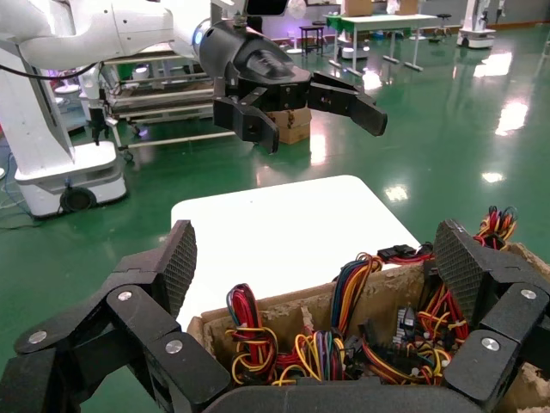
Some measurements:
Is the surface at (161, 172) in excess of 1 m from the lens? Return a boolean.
true
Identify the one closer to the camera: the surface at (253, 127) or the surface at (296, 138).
the surface at (253, 127)
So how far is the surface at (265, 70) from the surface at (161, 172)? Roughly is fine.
2.4 m
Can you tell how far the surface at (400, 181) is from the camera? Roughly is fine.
2.3 m
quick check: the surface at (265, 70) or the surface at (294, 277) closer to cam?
the surface at (265, 70)
